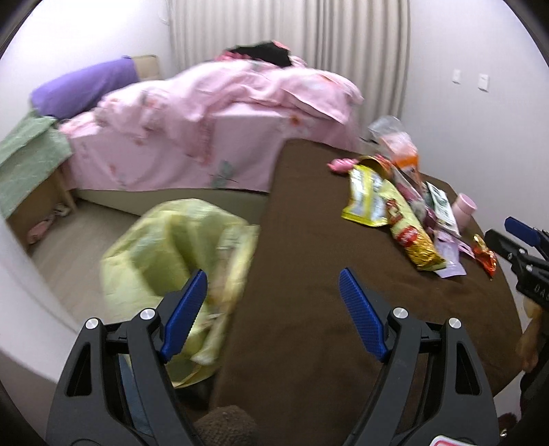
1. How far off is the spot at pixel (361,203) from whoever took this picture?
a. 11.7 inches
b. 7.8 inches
a
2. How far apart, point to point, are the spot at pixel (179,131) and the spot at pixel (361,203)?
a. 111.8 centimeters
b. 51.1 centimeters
b
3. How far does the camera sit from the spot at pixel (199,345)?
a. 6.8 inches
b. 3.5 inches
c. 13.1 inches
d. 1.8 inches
a
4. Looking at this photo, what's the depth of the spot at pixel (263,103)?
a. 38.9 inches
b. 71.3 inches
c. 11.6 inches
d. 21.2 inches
d
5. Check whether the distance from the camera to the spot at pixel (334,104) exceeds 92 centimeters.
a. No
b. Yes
a
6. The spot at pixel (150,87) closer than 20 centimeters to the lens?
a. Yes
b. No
b
